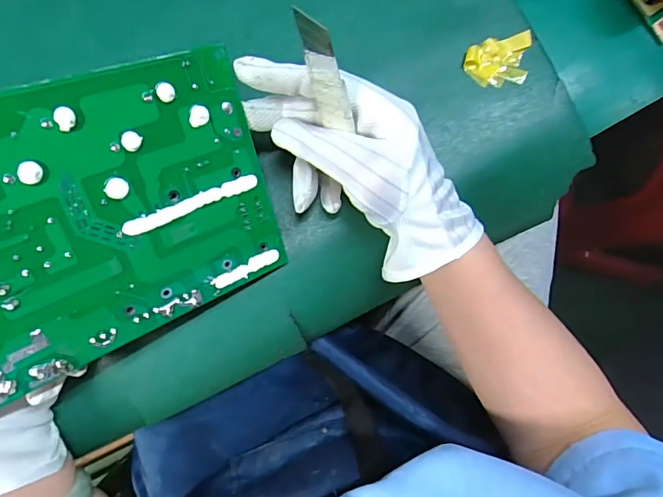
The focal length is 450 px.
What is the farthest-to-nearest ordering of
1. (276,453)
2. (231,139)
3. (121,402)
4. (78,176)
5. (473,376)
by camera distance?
(276,453)
(473,376)
(121,402)
(231,139)
(78,176)

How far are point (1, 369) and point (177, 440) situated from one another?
0.213 meters

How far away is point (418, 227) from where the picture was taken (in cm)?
27.0

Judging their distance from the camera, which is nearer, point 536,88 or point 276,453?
point 536,88

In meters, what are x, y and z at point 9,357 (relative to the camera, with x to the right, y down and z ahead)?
(-0.159, 0.054, 0.224)

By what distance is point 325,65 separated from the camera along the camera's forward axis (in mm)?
227

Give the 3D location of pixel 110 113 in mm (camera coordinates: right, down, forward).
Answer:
(-111, -68, 228)

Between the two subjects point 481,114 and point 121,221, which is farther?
point 481,114

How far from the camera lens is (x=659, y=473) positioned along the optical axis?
0.259 meters

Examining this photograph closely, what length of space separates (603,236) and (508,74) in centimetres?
65.3

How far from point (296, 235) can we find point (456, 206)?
0.110 meters

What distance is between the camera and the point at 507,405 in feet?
1.078

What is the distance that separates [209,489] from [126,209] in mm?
270

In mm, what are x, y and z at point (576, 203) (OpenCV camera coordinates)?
(472, -88, 870)

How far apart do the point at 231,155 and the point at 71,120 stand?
0.274ft

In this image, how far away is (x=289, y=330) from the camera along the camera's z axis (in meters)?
0.323

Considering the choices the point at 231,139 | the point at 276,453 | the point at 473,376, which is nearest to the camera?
the point at 231,139

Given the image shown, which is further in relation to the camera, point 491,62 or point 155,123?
point 491,62

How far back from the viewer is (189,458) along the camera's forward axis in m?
0.401

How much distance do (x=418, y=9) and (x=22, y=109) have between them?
0.884 feet

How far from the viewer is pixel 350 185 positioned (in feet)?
0.835

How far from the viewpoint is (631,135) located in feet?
2.379

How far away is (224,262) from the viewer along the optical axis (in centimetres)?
28.1
